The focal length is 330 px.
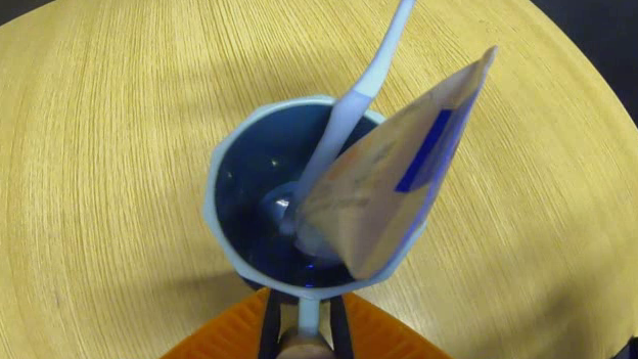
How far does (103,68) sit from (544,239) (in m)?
0.42

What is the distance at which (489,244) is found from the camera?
21.5 cm

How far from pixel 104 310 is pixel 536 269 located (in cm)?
32.0

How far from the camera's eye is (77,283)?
17.5 centimetres

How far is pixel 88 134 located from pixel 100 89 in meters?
0.05

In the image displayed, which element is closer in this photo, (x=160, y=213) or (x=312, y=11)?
(x=160, y=213)

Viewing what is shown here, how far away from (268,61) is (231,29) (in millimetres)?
58

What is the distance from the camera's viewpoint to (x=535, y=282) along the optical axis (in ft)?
0.68

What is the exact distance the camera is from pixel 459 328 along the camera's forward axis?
0.19 metres

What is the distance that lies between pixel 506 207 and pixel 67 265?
33.3 cm

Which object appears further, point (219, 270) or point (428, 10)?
point (428, 10)

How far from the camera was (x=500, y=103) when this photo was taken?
25.8cm

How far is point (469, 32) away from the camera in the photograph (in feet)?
0.94

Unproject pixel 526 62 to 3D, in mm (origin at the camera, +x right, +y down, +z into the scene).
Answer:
(228, -137, 282)

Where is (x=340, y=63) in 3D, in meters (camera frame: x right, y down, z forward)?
(0.019, -0.108, 0.255)

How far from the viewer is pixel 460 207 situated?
222 mm

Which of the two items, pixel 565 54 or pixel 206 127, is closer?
pixel 206 127

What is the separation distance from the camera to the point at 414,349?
9.2 cm

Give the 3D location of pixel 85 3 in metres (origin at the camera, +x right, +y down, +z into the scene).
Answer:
(-0.279, -0.232, 0.261)

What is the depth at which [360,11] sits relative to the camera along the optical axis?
11.00 inches

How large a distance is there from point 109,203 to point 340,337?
18.6 centimetres
